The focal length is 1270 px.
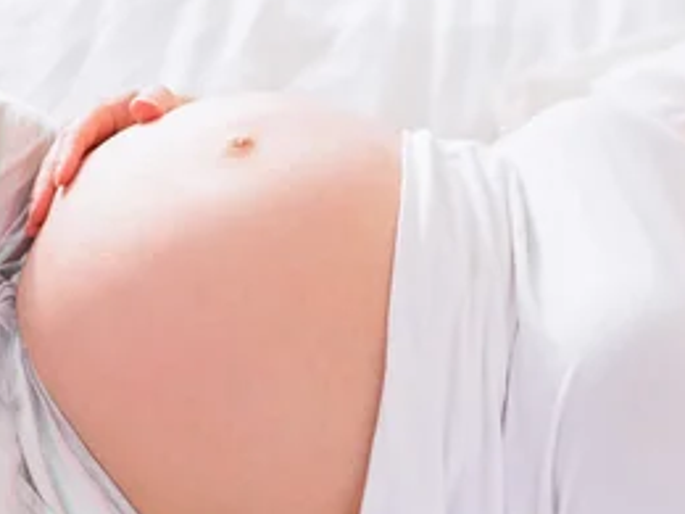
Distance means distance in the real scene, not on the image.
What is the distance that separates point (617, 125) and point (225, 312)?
395 millimetres

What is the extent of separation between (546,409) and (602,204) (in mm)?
199

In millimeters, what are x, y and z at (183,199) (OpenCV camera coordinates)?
(-126, -46, 1045)

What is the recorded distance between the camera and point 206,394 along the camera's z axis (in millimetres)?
968

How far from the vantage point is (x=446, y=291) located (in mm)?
1004

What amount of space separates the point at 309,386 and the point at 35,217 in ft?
0.98

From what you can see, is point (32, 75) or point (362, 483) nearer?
point (362, 483)

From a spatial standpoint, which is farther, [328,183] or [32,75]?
[32,75]

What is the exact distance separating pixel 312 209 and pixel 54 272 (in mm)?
212

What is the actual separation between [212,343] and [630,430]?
1.06ft

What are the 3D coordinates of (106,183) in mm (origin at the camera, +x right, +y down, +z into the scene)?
(-193, -60, 1085)

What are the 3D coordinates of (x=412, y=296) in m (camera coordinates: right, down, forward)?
(0.05, 0.03, 1.00)

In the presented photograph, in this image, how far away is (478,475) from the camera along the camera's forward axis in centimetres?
96

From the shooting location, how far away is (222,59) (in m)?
1.42

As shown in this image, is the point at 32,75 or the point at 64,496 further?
the point at 32,75

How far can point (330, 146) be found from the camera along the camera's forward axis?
3.61ft

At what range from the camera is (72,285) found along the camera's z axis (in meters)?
1.03

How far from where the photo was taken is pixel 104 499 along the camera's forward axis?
38.3 inches

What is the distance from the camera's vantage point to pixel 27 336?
105 centimetres

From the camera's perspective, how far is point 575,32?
4.77ft

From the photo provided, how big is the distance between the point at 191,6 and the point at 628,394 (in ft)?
2.54
